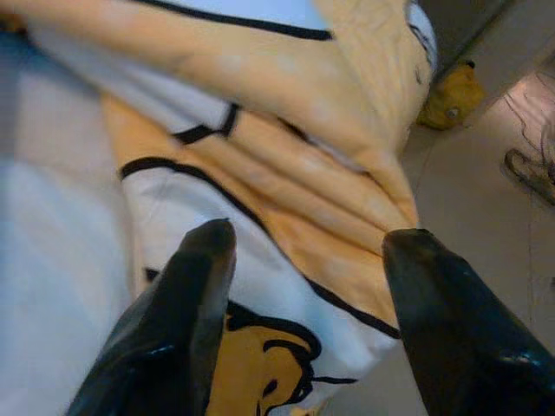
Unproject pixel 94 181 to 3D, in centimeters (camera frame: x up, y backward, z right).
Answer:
(1.2, -16.4, -8.8)

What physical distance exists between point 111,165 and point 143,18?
0.067 meters

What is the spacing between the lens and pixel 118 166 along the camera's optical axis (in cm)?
16.5

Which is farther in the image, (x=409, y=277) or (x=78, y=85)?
(x=78, y=85)

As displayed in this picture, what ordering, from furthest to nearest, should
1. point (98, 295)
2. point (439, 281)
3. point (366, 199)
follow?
point (366, 199) > point (98, 295) > point (439, 281)

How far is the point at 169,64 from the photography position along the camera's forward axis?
149 mm

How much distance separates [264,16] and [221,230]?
0.410 ft

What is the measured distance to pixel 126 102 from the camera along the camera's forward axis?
16.0cm

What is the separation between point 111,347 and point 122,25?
0.132 m

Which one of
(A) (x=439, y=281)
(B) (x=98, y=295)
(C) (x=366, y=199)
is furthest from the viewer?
(C) (x=366, y=199)

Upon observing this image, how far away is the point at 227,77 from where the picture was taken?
6.21 inches

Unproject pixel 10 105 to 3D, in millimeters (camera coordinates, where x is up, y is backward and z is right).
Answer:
(46, -157, -123)

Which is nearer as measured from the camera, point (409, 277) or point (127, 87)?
point (409, 277)

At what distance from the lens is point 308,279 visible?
0.631 ft

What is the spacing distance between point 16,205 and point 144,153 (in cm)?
5.6

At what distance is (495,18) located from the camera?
34.77 inches

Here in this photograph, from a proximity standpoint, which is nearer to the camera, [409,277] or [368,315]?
[409,277]

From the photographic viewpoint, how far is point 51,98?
164 mm

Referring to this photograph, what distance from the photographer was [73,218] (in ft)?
0.504

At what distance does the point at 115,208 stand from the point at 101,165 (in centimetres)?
2.3

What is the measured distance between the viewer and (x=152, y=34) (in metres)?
0.146

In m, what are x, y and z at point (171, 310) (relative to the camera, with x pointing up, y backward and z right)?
(-0.019, -0.064, -0.021)
